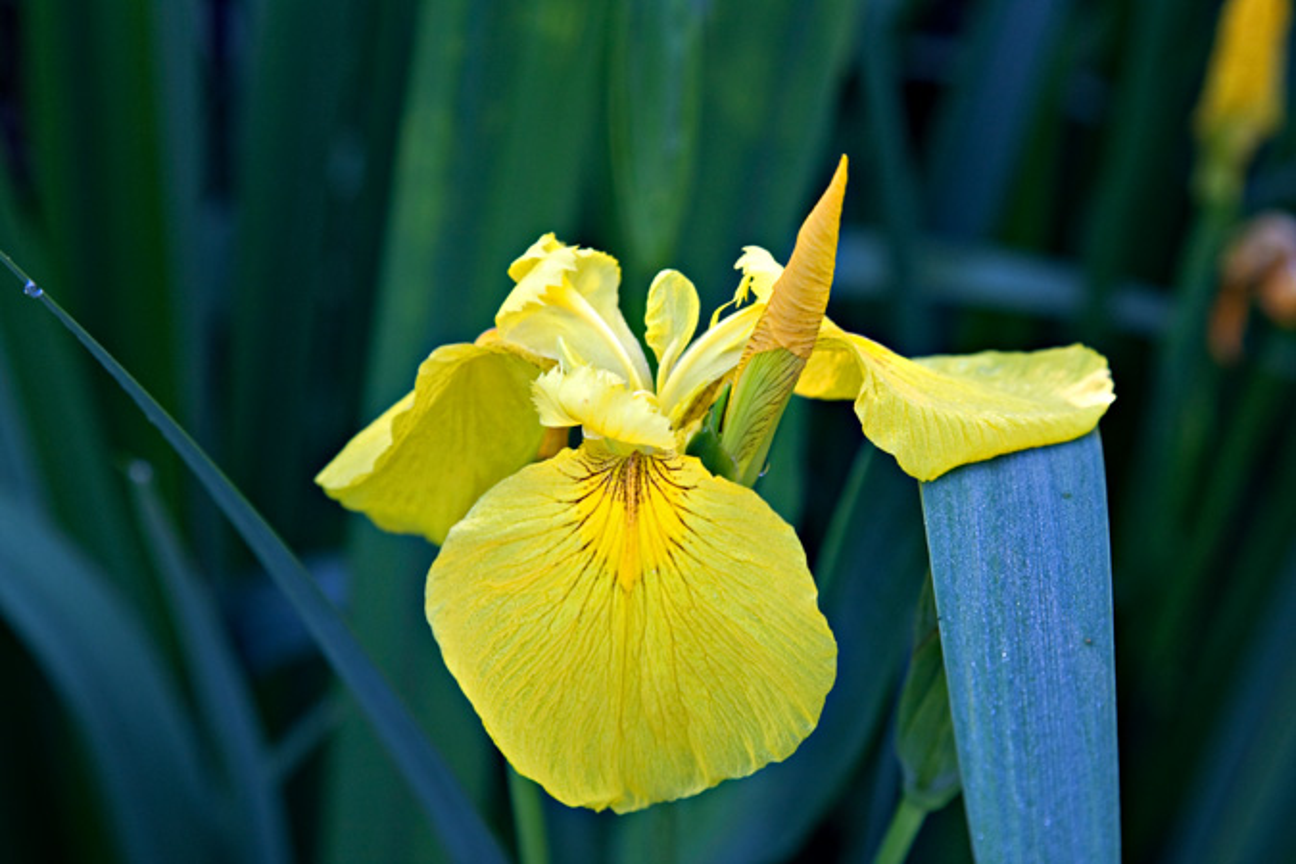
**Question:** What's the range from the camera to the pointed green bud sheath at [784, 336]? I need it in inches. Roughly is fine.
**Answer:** 8

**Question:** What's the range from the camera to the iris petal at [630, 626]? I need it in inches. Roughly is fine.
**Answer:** 8

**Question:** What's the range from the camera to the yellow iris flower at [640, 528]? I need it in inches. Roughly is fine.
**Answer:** 8

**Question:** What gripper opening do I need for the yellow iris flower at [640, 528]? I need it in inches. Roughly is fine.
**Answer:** 3

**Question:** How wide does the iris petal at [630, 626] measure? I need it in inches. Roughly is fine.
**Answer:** 2

